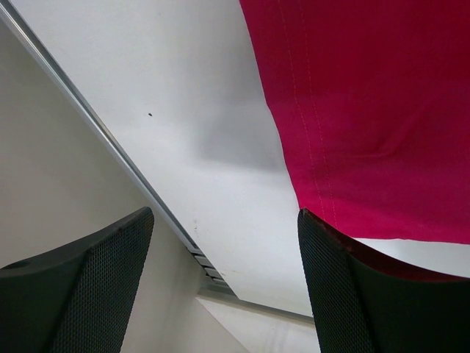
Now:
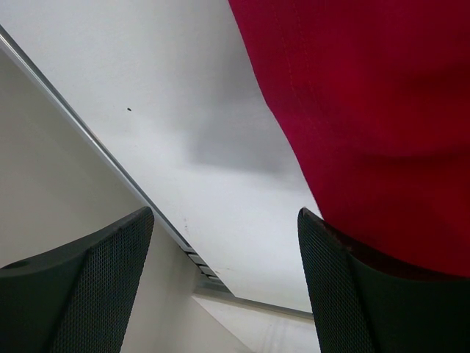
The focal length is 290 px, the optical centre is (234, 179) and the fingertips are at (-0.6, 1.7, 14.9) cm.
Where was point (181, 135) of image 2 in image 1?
[189, 130]
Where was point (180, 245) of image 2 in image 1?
[187, 246]
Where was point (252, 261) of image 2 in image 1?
[258, 264]
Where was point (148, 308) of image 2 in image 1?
[154, 308]
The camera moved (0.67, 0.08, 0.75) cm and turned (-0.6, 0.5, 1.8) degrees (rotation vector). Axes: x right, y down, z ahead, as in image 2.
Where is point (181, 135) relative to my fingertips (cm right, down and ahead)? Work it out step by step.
Match in image 1: (189, 130)
Lens distortion: small
Corrected for the turn = (189, 130) rotated by (0.6, -0.5, -1.8) degrees = (185, 128)
Parallax in y = 128 - 135 = -7 px, too small to triangulate
Depth by eye ≈ 16.3 cm
Right of the camera = (x - centre x) · depth / focal length = (181 - 234) · 16.3 / 290 = -3.0 cm
Down from the camera = (y - centre y) · depth / focal length = (135 - 179) · 16.3 / 290 = -2.5 cm
From the fingertips = (right, down, depth) - fingertips = (-3.0, -2.5, 16.3) - (-0.6, 1.7, 14.9) = (-2.4, -4.2, 1.4) cm
Between the fingers? no
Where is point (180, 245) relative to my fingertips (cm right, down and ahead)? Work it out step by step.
Match in image 1: (187, 246)
Lens distortion: small
Corrected for the turn = (187, 246) rotated by (0.6, -0.5, -1.8) degrees = (187, 244)
Parallax in x = 187 - 180 = 7 px, too small to triangulate
Depth by eye ≈ 33.7 cm
Right of the camera = (x - centre x) · depth / focal length = (180 - 234) · 33.7 / 290 = -6.3 cm
Down from the camera = (y - centre y) · depth / focal length = (245 - 179) · 33.7 / 290 = 7.7 cm
From the fingertips = (right, down, depth) - fingertips = (-6.3, 7.7, 33.7) - (-0.6, 1.7, 14.9) = (-5.7, 6.0, 18.8) cm
Between the fingers? no
